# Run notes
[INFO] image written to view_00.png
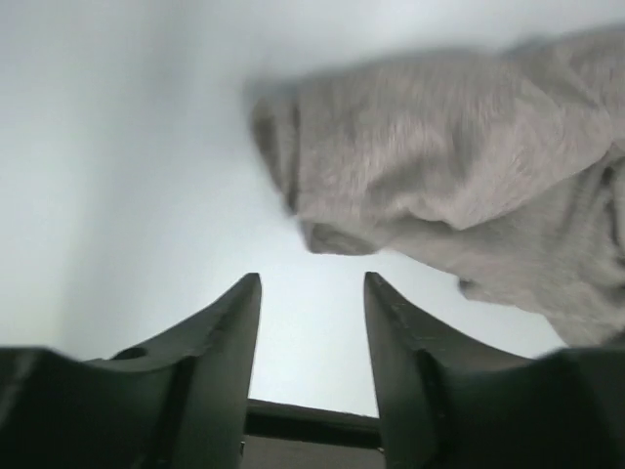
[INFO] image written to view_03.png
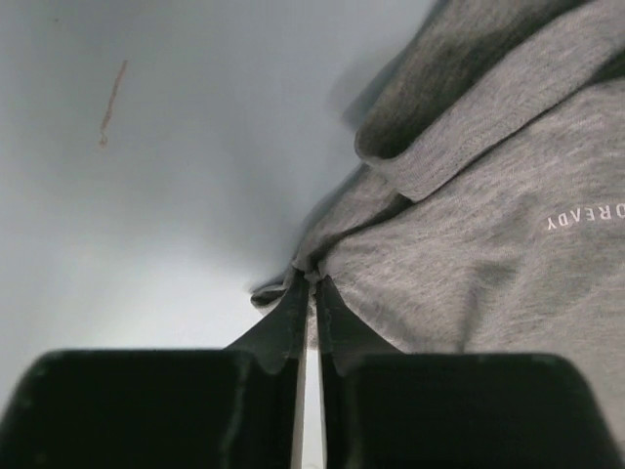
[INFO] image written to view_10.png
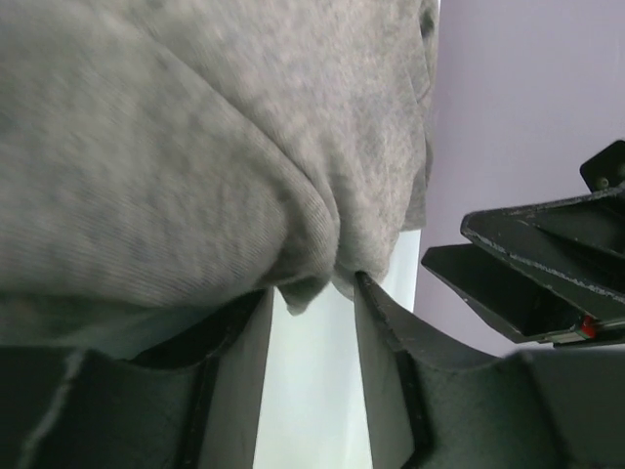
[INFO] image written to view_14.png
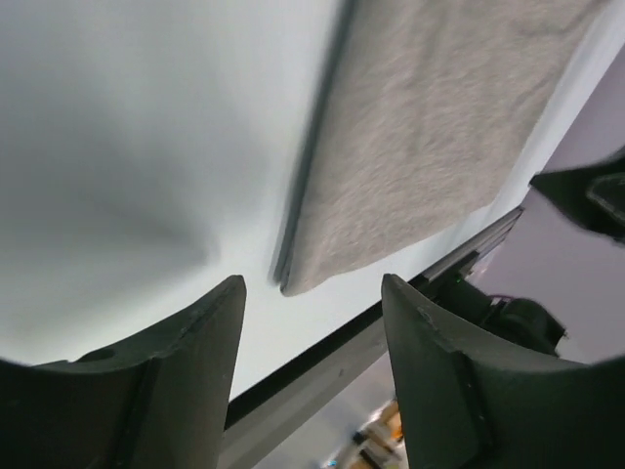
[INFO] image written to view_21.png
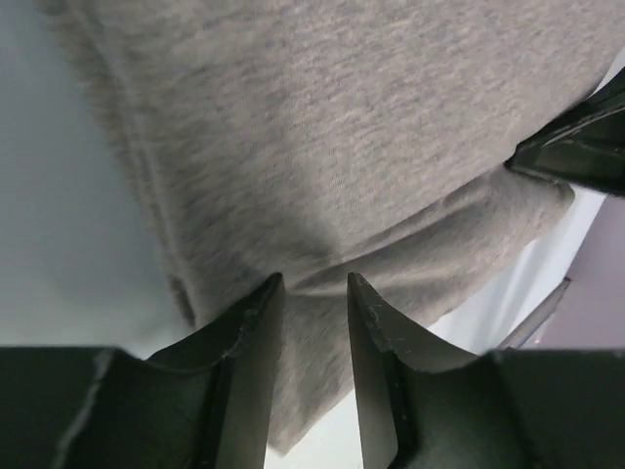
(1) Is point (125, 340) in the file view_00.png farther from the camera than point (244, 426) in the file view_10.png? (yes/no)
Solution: Yes.
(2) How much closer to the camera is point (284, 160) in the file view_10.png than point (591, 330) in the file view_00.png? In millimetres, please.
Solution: 272 millimetres.
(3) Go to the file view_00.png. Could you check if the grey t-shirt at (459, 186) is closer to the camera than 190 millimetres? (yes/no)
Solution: No.
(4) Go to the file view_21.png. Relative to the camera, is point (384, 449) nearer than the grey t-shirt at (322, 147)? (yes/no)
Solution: Yes.
